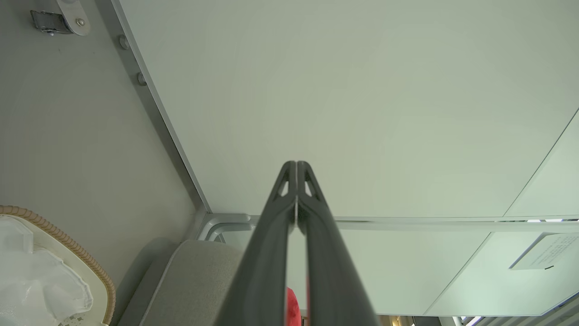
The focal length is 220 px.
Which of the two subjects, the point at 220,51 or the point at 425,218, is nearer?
the point at 220,51

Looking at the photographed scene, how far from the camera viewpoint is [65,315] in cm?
35.3

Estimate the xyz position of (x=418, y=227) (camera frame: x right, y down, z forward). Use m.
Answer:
(0.475, 0.263, 0.799)

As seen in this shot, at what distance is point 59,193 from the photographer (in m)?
0.416

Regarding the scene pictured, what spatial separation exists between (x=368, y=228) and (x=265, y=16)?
77.5 cm

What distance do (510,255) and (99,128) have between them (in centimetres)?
146.8

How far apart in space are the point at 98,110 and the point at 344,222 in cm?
83.7

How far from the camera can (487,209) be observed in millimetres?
742

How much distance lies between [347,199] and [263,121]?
0.410 meters

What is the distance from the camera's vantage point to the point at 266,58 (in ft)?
1.717

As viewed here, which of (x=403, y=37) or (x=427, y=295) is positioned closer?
(x=403, y=37)

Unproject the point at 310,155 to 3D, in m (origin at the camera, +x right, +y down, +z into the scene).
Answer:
(0.065, -0.001, 0.681)

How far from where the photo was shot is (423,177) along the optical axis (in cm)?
68.1

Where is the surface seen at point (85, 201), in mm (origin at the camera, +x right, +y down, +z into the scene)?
(-454, 100, 469)

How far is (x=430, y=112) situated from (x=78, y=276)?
2.642 ft

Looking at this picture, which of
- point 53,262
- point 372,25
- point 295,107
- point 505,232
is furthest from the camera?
point 505,232

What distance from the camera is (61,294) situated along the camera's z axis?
34.9cm

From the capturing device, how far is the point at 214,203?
854mm

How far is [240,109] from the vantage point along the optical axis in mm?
610

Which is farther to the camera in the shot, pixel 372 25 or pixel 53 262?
pixel 372 25

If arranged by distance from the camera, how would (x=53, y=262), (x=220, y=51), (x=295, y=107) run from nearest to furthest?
(x=53, y=262)
(x=220, y=51)
(x=295, y=107)

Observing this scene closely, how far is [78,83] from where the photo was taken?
455mm

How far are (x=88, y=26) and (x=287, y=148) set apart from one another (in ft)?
1.722
